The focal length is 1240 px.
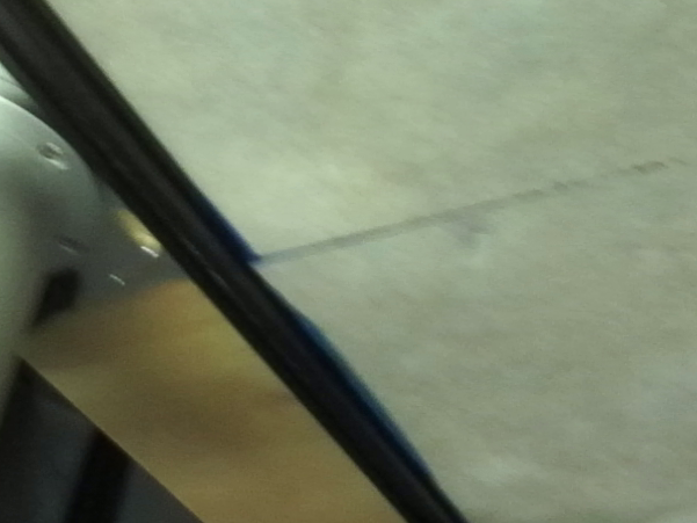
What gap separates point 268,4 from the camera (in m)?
0.435

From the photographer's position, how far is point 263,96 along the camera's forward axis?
471 mm

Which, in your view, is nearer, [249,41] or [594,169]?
[249,41]

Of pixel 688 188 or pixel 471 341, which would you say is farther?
pixel 471 341

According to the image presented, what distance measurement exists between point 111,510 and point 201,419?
320 mm

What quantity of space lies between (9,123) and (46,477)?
18.80 inches

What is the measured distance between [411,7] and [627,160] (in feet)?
0.358

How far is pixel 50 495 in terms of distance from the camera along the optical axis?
2.985 ft

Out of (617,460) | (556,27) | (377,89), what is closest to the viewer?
(556,27)

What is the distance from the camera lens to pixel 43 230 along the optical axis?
52.1cm

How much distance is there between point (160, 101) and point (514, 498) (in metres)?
0.330

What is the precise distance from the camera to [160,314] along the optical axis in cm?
59.2

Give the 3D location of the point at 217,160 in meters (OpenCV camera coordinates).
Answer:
(-0.053, -0.041, 0.502)

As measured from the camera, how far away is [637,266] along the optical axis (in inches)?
20.63

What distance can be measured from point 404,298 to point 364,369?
6.0 cm

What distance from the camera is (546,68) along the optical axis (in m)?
0.443

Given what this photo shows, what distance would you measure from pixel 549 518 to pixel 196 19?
38.6 cm

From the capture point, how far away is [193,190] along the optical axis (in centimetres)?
51.5

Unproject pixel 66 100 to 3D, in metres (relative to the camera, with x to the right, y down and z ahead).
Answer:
(-0.106, -0.061, 0.467)

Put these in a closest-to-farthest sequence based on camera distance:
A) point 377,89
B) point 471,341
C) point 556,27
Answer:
1. point 556,27
2. point 377,89
3. point 471,341

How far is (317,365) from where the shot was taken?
58.7 cm

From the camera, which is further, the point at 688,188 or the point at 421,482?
the point at 421,482

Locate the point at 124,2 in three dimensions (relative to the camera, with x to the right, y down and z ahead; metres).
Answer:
(-0.080, -0.093, 0.444)
